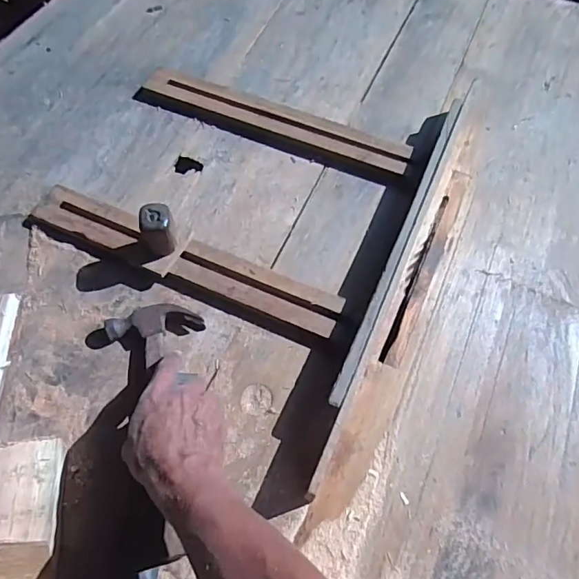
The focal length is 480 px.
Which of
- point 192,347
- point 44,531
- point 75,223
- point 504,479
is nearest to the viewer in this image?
point 44,531

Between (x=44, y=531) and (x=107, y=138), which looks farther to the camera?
(x=107, y=138)

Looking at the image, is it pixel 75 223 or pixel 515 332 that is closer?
pixel 515 332

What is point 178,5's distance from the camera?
905 millimetres

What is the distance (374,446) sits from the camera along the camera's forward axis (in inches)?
20.30

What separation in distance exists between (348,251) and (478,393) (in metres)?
0.234

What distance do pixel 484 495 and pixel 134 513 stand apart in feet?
1.163

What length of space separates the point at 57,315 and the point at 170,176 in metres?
0.249

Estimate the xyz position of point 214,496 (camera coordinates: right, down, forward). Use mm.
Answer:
(-56, 154, 360)

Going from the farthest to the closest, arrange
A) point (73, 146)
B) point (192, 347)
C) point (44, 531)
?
point (73, 146), point (192, 347), point (44, 531)

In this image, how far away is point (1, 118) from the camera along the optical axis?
76.6cm

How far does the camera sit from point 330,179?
690 millimetres

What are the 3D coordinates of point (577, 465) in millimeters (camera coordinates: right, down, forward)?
(305, 187, 506)

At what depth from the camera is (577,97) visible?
2.576 feet

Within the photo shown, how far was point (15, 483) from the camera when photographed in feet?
1.531

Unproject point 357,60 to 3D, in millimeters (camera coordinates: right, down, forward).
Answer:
(118, -399, 825)

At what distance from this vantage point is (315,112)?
76.6cm

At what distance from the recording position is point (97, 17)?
2.884ft

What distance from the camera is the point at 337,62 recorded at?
0.823 meters

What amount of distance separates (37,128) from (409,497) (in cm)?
74.1

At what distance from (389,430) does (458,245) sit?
270mm

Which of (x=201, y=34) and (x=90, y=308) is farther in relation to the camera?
(x=201, y=34)

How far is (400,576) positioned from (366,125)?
1.986ft
